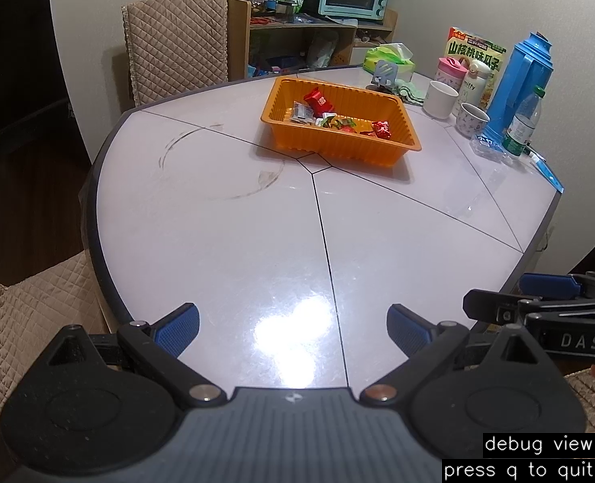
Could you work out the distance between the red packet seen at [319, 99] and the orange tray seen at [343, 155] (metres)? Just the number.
0.156
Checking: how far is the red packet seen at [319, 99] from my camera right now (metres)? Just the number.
0.571
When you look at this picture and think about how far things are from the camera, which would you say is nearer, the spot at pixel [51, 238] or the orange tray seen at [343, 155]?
orange tray seen at [343, 155]
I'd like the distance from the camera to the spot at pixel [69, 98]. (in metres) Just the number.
0.983
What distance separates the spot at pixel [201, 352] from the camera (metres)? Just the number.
0.294
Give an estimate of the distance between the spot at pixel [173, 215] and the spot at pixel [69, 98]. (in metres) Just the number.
1.237
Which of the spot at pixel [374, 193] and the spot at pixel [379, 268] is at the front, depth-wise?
spot at pixel [379, 268]
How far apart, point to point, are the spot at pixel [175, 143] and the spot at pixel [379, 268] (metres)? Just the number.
0.413
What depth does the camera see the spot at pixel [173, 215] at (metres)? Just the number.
0.399
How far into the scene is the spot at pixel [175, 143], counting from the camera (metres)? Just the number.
0.500
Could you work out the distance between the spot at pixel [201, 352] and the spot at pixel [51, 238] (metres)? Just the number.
1.454
